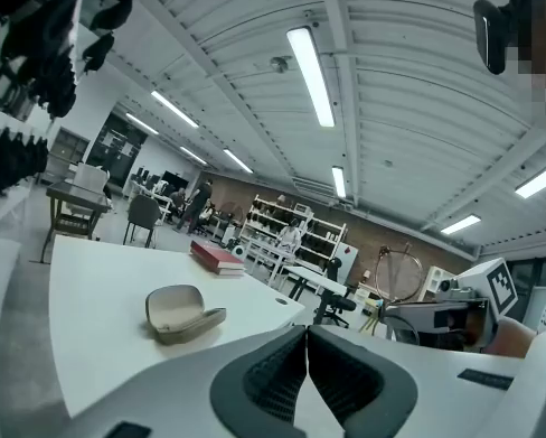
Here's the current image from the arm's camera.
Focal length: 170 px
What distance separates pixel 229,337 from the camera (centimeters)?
34.0 centimeters.
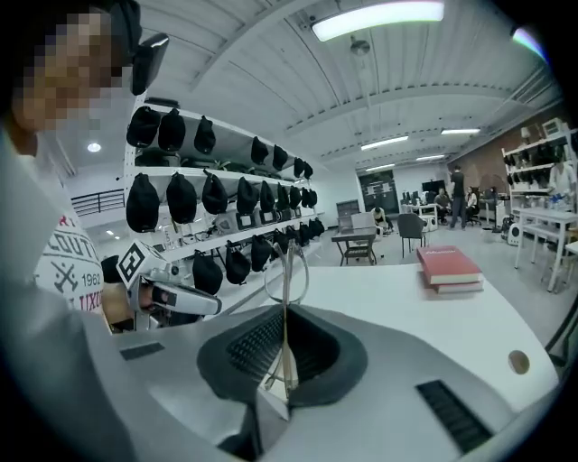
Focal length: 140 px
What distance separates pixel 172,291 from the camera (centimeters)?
16.2 centimeters.
